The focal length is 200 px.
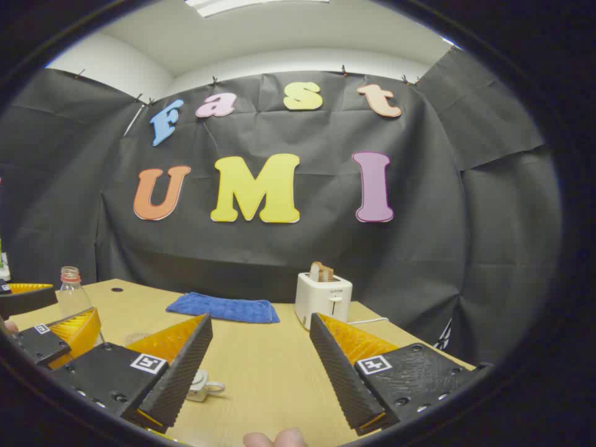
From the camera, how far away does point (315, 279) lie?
1.894 feet

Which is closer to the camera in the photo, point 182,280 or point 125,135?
point 182,280

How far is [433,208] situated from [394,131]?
0.411 m

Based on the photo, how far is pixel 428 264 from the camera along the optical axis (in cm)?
64.8

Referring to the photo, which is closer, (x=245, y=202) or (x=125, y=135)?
(x=245, y=202)

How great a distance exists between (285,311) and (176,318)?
0.370m

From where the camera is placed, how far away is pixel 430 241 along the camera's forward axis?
655 mm

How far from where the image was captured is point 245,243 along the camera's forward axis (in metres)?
0.708

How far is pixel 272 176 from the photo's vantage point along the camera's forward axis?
2.427 ft

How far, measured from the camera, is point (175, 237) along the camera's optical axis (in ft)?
2.295

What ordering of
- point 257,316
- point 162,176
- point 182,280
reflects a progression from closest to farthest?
point 257,316, point 182,280, point 162,176

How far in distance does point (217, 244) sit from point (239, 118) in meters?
0.690

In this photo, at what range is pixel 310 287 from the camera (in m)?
0.506

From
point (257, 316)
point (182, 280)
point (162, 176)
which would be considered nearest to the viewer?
point (257, 316)

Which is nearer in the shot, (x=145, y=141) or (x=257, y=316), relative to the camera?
(x=257, y=316)

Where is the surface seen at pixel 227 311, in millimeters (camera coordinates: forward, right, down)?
(532, -212, 315)

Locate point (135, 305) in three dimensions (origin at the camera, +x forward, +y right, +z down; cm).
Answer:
(42.9, -52.7, 31.3)

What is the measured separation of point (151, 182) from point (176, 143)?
0.272 m

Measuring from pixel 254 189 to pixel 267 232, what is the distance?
0.645 ft

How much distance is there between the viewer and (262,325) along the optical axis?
50.2 cm

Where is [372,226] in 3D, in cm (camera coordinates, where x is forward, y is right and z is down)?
(68.0, 27.1, 1.0)

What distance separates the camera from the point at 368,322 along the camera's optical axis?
20.81 inches

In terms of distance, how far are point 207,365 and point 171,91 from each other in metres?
1.824
